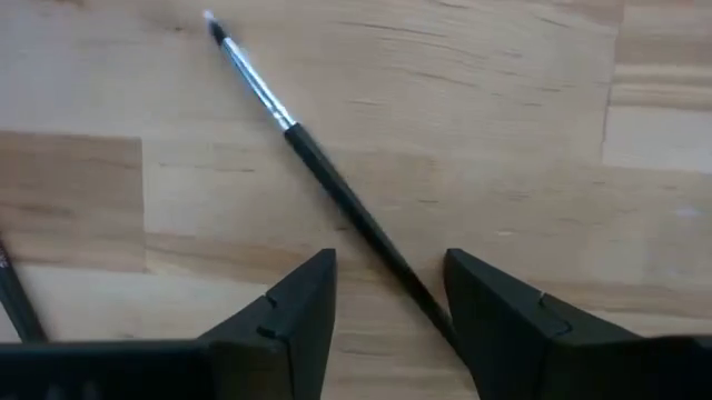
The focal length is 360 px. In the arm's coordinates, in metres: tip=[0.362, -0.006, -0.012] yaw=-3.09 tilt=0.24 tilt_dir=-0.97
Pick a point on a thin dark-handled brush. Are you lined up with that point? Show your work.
Thin dark-handled brush: pixel (323, 177)
Spot straight below the gripper: (396, 261)
Offset right in the picture ≈ -0.022 m
Offset up in the picture ≈ 0.025 m
Picture right, in the arm's axes = (cos(yaw), sin(yaw)) = (cos(-3.09), sin(-3.09)) = (-0.999, -0.052)
Picture up, in the arm's axes = (-sin(yaw), cos(yaw)) = (0.052, -0.999)
Move = offset right * picture right + offset up * picture up = -0.022 * (-0.999, -0.052) + 0.025 * (0.052, -0.999) = (0.023, -0.024) m
Target = tip + move = (0.362, -0.006) + (0.023, -0.024) = (0.385, -0.030) m
Length of the move = sqrt(0.023^2 + (-0.024)^2) = 0.033 m
Lined up (within 0.02 m)? 0.033 >= 0.02, so no
